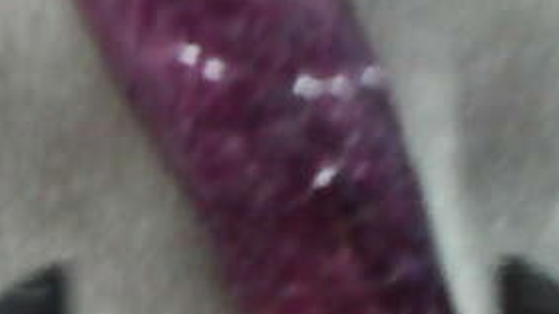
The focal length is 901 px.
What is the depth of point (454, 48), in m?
0.17
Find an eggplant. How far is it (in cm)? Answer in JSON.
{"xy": [269, 166], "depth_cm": 13.0}
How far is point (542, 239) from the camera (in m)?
0.17
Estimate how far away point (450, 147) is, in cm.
16.8
